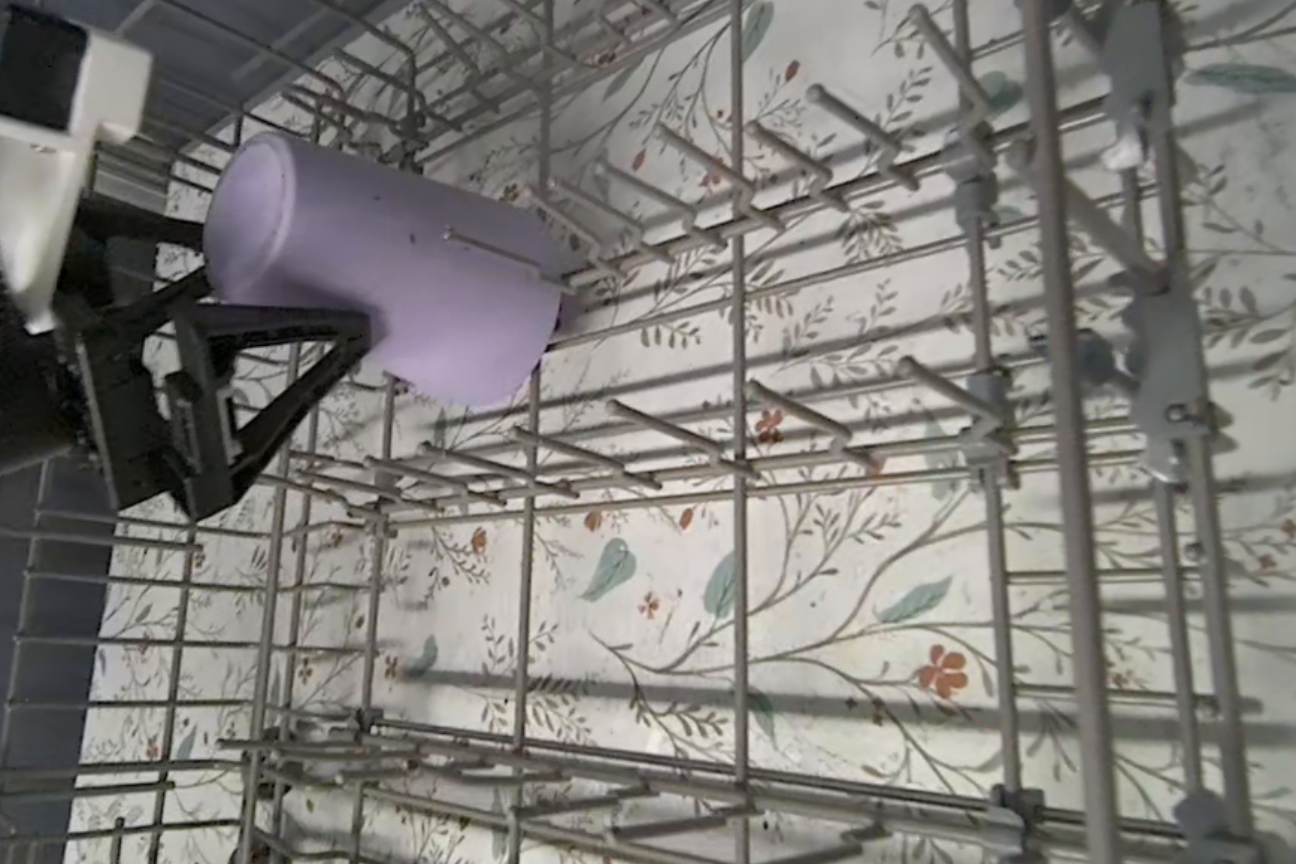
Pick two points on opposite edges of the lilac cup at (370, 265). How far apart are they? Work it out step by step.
Physical size ≈ 14.5 cm
Edges: (210, 206), (554, 333)
Size in the image = √((554 − 210)² + (333 − 206)²) = 367 px
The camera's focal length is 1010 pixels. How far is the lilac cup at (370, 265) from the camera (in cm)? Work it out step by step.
Depth = focal length × physical size / size in the image = 1010 × 14.5 / 367 = 39.9 cm
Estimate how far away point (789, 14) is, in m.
0.434
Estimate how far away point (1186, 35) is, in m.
0.313
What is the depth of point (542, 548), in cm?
47.0
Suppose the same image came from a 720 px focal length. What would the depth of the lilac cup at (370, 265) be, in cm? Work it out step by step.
Depth = focal length × physical size / size in the image = 720 × 14.5 / 367 = 28.4 cm
